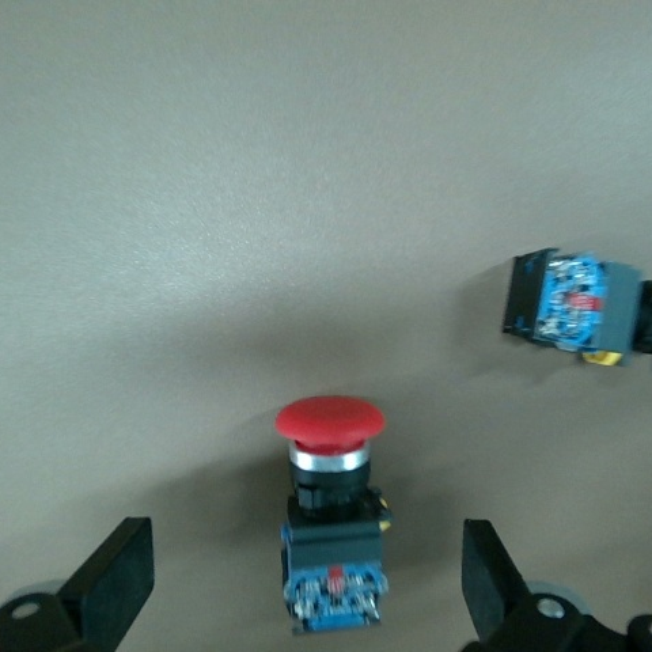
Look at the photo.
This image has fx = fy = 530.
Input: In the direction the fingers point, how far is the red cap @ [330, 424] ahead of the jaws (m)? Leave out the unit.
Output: 0.018
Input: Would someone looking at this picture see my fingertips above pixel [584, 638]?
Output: yes
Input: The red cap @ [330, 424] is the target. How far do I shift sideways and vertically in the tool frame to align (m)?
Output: 0.006 to the right, then 0.029 up
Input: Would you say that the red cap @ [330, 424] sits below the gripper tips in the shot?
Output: no
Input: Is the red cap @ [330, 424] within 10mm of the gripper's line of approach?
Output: no
